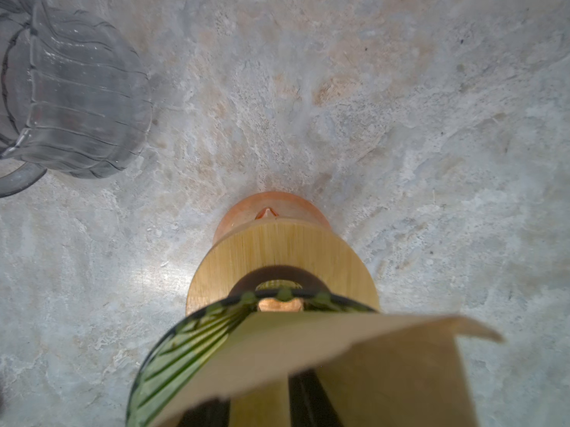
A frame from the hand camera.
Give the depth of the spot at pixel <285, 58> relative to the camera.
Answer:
197 millimetres
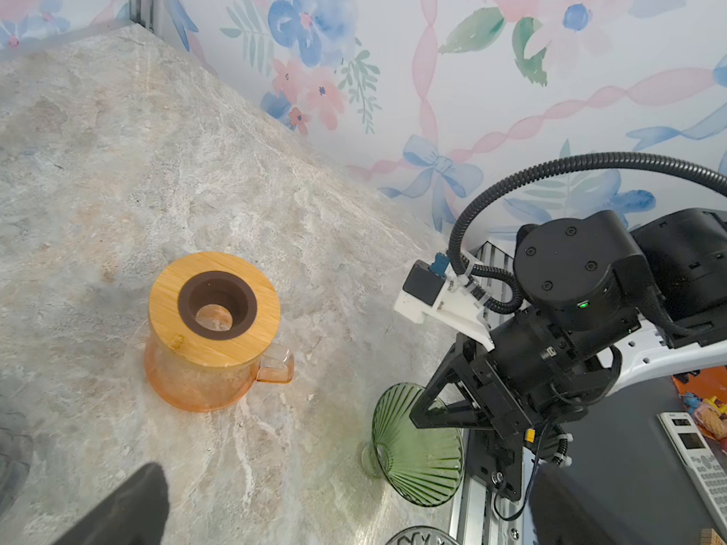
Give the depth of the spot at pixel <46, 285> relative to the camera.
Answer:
344 millimetres
